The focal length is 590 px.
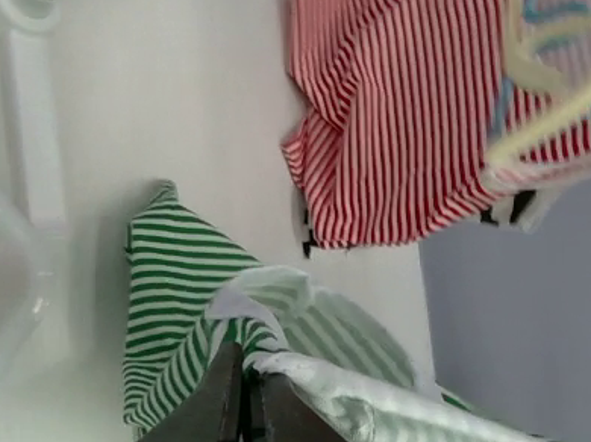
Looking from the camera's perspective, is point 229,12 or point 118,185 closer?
point 118,185

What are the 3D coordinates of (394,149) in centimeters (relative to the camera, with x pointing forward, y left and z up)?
(60.8, -9.8, 7.1)

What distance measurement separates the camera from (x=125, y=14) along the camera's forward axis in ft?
1.695

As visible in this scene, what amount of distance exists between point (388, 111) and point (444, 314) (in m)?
0.420

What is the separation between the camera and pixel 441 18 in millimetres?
627

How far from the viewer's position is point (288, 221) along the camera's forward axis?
0.650 metres

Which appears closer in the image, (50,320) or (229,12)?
(50,320)

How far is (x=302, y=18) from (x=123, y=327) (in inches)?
15.63

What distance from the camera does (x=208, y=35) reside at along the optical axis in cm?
59.4

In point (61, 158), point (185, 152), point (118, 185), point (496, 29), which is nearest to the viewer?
point (61, 158)

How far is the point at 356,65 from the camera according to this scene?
0.642 meters

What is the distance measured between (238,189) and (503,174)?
0.818 feet

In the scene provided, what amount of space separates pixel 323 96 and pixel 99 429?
16.27 inches

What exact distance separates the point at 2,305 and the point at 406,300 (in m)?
0.620

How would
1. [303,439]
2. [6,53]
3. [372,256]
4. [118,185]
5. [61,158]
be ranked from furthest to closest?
1. [372,256]
2. [118,185]
3. [61,158]
4. [6,53]
5. [303,439]

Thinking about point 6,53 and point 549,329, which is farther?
point 549,329

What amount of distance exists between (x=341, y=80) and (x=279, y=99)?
71 millimetres

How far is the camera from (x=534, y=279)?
842 millimetres

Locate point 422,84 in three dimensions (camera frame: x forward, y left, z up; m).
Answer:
(0.616, -0.126, 0.137)

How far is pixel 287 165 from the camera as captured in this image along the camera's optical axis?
2.171ft

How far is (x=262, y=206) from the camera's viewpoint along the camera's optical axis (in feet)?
2.041

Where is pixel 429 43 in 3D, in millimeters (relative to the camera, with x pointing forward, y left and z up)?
(626, -135, 180)

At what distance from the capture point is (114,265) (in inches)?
18.51
